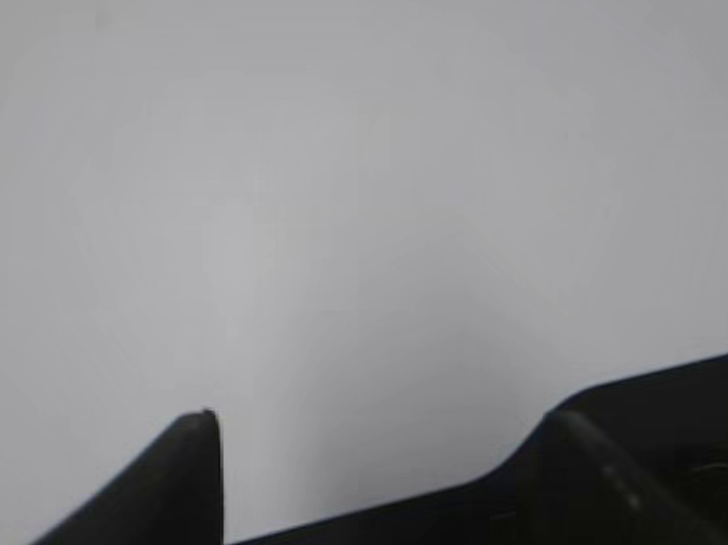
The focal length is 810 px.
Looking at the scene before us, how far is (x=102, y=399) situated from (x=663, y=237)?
23.8cm

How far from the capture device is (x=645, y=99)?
0.355 meters

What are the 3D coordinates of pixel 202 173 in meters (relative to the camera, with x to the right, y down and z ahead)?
(-0.068, -0.042, 0.342)

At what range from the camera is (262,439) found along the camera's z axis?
1.039 feet

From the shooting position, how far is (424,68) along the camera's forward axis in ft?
1.167

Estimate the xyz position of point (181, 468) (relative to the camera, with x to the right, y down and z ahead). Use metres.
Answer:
(-0.022, 0.024, 0.099)

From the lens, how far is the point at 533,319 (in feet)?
1.085

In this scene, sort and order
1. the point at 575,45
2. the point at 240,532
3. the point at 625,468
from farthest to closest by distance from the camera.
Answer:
the point at 575,45
the point at 240,532
the point at 625,468

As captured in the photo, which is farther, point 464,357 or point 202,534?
point 464,357

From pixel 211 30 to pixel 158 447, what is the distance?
0.941ft

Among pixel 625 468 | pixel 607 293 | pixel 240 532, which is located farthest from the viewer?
pixel 607 293

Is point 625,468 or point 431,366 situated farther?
point 431,366

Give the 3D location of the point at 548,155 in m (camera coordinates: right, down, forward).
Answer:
(0.079, -0.051, 0.348)

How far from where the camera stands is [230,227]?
0.337m

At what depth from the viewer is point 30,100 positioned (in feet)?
1.141

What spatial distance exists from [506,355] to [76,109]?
8.27 inches

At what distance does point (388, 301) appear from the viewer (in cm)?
33.1

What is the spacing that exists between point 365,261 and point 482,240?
50mm

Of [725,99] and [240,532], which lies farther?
[725,99]

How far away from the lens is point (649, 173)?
1.137 ft

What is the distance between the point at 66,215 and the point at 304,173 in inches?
3.95

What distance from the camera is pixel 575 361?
12.88 inches

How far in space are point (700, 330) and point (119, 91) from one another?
0.867 feet
